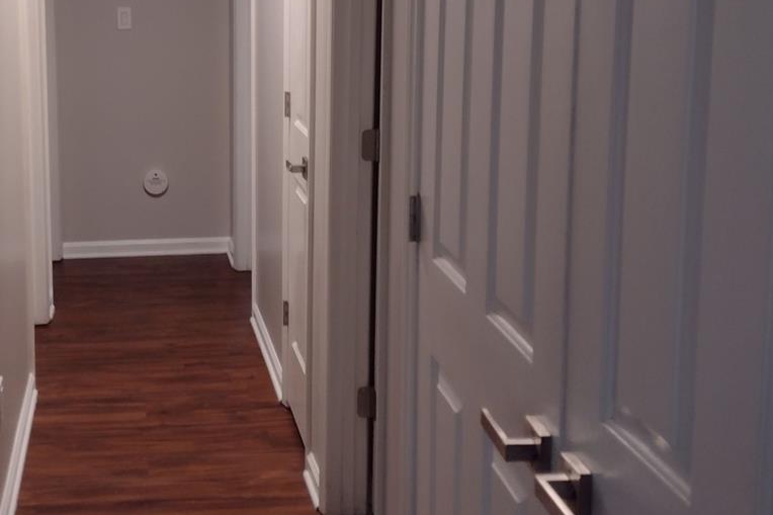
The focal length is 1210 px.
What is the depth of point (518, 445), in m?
1.647
